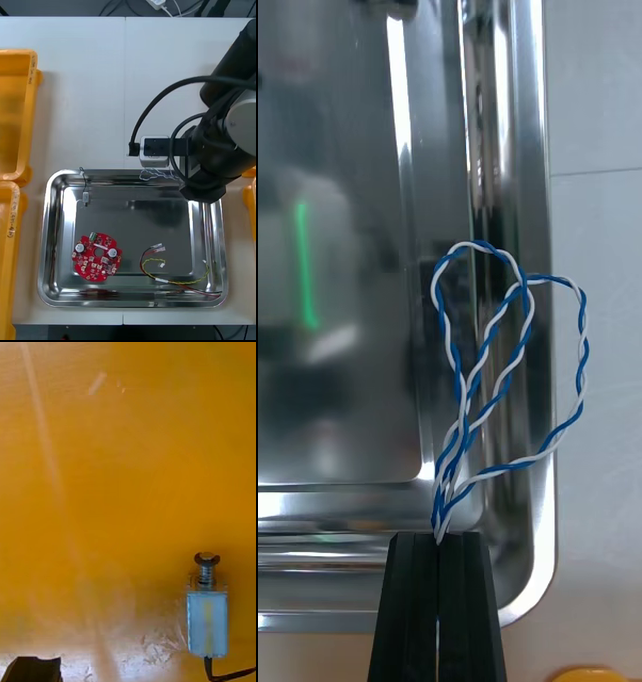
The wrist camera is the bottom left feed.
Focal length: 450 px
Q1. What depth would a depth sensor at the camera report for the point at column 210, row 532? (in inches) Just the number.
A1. 5.0

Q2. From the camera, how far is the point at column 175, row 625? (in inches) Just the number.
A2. 5.5

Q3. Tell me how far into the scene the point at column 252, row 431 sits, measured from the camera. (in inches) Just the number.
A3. 4.5

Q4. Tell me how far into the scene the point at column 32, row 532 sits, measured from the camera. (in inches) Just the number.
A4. 5.3

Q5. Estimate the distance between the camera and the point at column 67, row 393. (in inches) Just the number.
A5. 4.7

